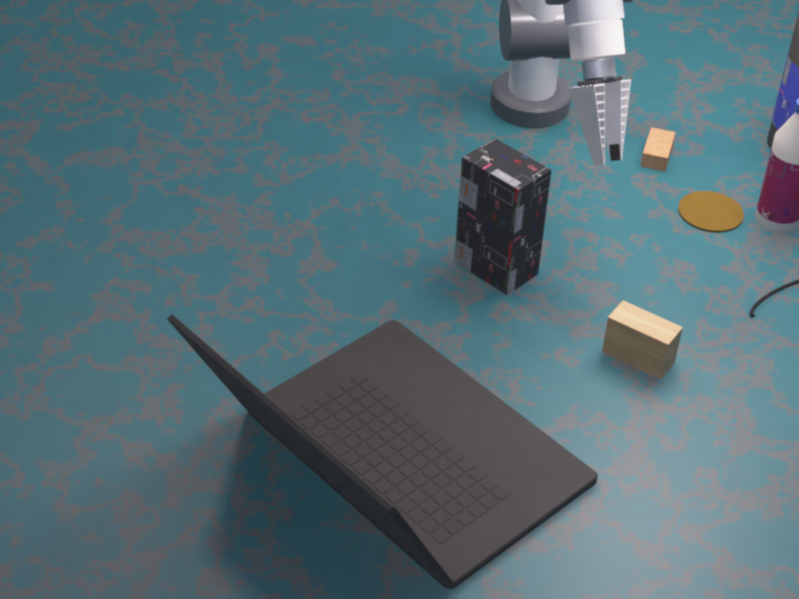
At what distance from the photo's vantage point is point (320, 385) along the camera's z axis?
175.5cm

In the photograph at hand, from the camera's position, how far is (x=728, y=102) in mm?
2286

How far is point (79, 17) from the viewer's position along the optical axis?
7.926 ft

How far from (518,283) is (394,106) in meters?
0.464

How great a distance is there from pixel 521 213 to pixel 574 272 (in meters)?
0.167

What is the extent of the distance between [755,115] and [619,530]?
0.908 m

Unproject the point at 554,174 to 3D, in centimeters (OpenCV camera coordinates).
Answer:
(23.1, -18.6, 212.4)

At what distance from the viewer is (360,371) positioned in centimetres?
177.6

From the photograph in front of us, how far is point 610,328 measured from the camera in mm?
1803

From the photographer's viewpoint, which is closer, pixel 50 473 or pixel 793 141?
pixel 50 473

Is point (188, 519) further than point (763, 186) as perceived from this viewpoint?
No

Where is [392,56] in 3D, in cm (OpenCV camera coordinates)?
(-1.2, -40.2, 235.8)

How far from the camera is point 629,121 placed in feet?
7.340

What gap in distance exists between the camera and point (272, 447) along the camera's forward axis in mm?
1692

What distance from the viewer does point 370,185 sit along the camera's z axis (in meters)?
2.087

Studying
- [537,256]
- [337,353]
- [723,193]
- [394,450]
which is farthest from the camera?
[723,193]

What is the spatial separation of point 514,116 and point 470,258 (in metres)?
0.364
